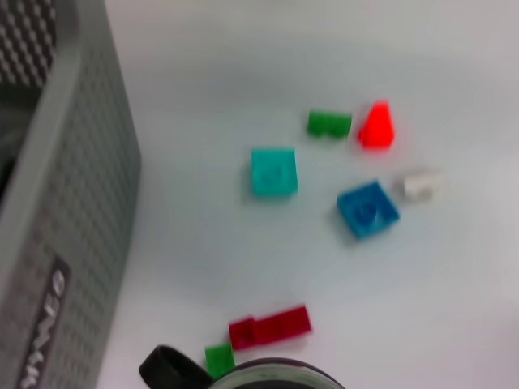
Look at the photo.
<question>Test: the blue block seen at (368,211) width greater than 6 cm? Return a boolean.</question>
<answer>false</answer>
